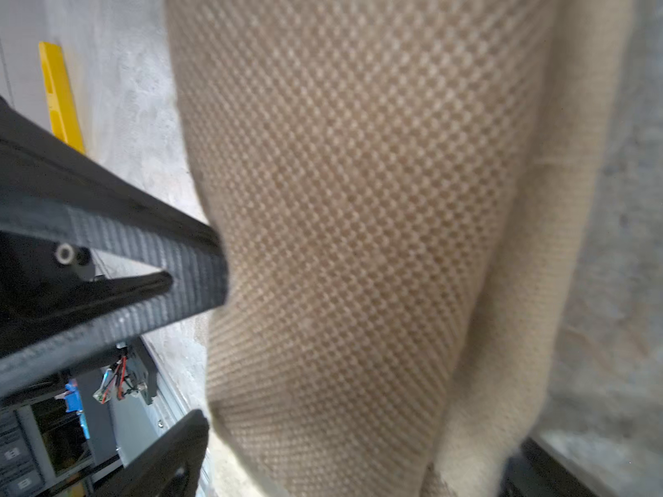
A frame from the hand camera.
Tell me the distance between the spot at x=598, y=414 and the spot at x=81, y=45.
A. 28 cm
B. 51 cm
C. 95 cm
B
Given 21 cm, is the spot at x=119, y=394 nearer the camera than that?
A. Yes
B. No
B
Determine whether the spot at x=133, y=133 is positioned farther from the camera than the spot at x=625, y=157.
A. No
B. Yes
B
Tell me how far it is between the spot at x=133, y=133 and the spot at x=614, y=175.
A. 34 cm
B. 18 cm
A
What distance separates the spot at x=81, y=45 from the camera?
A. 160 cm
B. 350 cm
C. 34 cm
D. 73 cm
C
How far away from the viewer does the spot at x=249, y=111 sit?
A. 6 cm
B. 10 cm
A
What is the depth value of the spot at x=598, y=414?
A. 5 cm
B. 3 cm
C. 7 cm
C
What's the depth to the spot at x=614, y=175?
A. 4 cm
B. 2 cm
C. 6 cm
C
